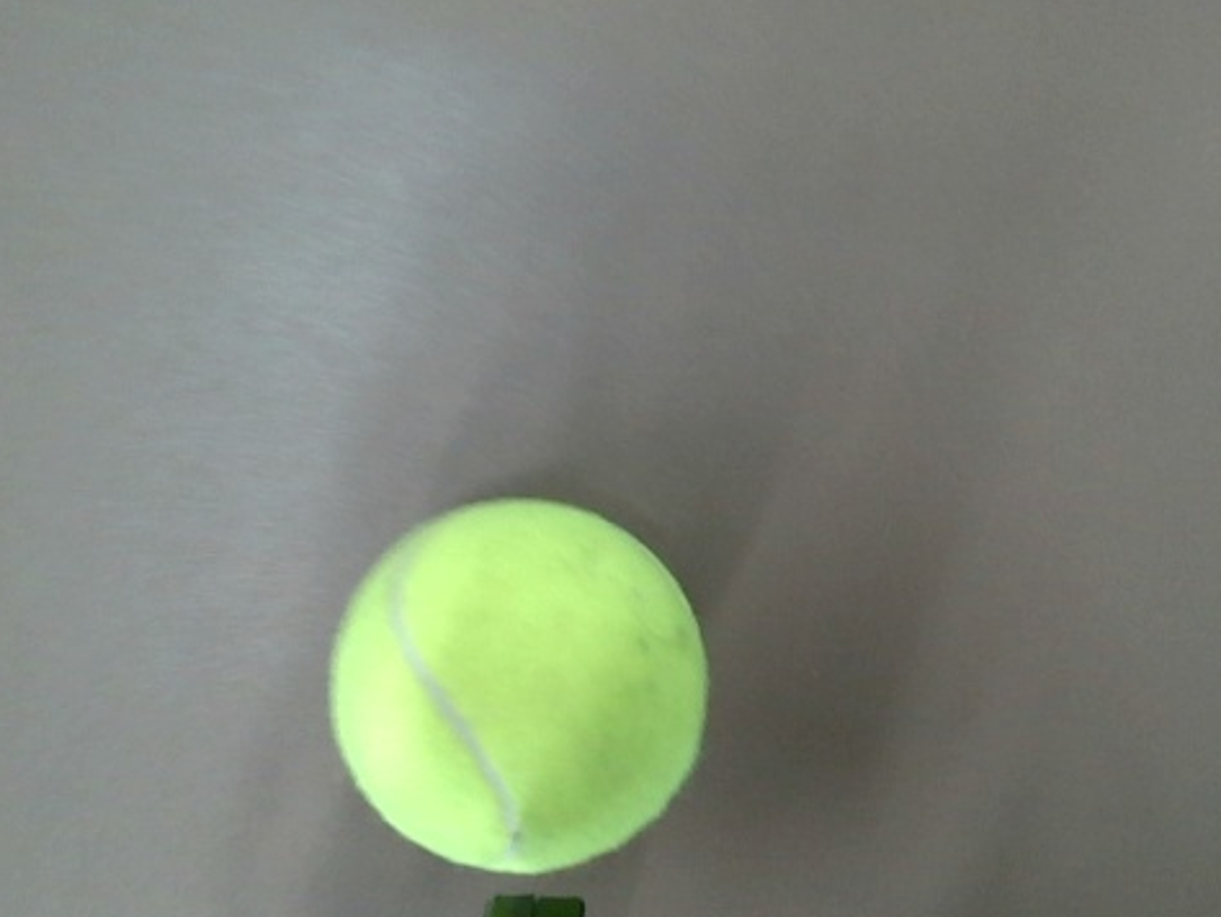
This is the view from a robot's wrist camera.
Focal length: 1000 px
Width across the tennis ball, please. Answer: 6.5 centimeters.
